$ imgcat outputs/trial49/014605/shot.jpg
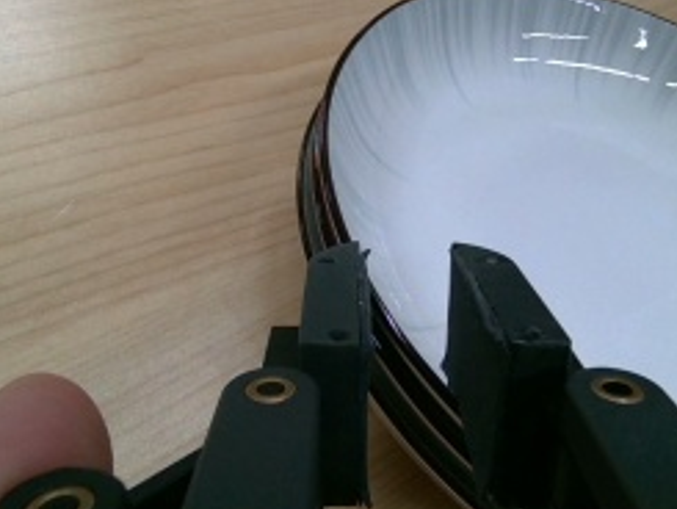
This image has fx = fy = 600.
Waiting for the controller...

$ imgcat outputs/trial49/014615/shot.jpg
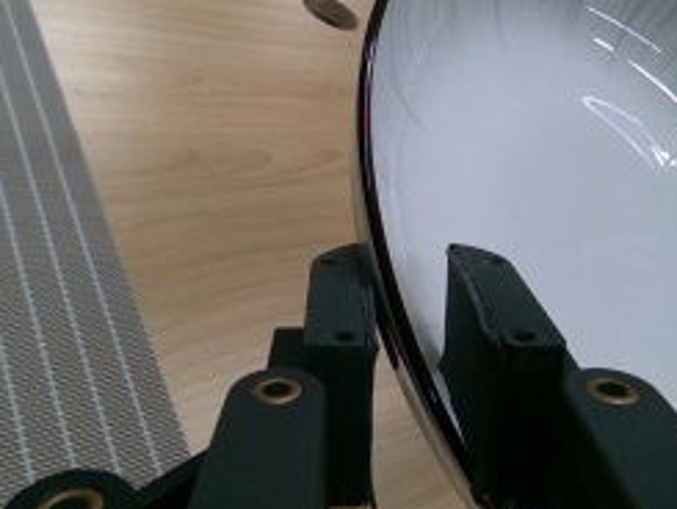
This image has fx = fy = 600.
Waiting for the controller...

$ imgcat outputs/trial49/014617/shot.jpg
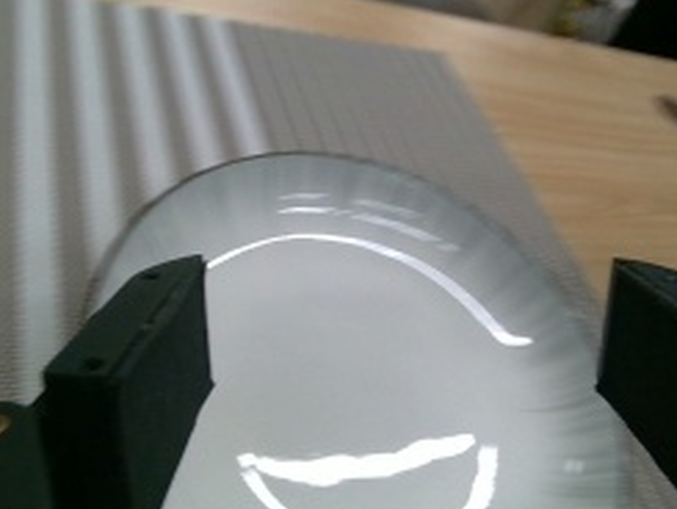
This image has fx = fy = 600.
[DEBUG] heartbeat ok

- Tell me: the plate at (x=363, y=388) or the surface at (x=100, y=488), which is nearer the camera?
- It's the surface at (x=100, y=488).
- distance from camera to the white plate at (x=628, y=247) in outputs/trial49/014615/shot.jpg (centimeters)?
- 16 centimetres or so.
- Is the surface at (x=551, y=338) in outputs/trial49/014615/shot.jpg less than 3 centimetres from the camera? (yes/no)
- No.
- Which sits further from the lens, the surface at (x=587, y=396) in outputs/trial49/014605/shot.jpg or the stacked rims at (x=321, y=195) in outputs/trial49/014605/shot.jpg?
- The more distant is the stacked rims at (x=321, y=195) in outputs/trial49/014605/shot.jpg.
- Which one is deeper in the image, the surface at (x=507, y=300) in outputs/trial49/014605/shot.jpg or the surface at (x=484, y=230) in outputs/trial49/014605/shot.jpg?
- The surface at (x=484, y=230) in outputs/trial49/014605/shot.jpg, it's more distant.
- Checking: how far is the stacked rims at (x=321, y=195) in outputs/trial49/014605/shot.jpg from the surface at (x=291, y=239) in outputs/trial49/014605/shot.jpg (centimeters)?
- It comes to 6 centimetres.
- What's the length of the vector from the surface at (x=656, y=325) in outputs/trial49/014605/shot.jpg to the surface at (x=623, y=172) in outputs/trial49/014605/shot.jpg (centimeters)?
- Estimated: 6 centimetres.
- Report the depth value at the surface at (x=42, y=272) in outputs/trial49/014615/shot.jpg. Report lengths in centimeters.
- Depth: 24 centimetres.
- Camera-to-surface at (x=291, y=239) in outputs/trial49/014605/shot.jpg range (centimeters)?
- 17 centimetres.
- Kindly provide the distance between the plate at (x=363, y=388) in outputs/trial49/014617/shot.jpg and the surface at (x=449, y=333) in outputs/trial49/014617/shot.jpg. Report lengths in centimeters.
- 4 centimetres or so.
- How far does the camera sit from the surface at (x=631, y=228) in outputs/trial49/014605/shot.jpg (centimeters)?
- I'd say 18 centimetres.
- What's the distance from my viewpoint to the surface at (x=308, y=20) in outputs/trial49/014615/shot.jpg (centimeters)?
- Roughly 46 centimetres.
